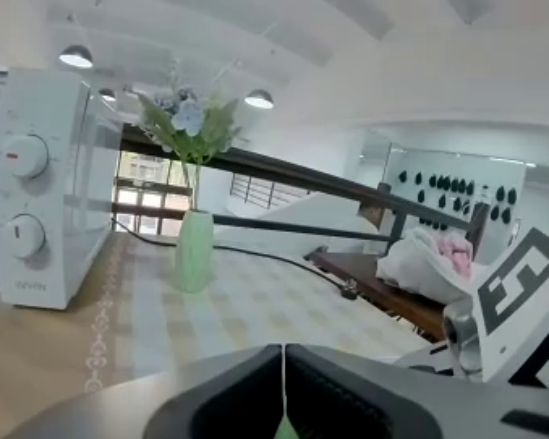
The range from the camera to pixel x=441, y=52 is 95.9 in.
The range from the camera to pixel x=373, y=302 is 24.1 in.
The range from the camera to pixel x=493, y=174 is 129.0 in.
The range from the camera to pixel x=161, y=268 is 16.4 in.
The range from the camera to pixel x=120, y=376 is 6.9 in.
The range from the camera to pixel x=144, y=387 is 2.5 in.
Pixel x=295, y=7 lies at roughly 117.8 in from the camera.
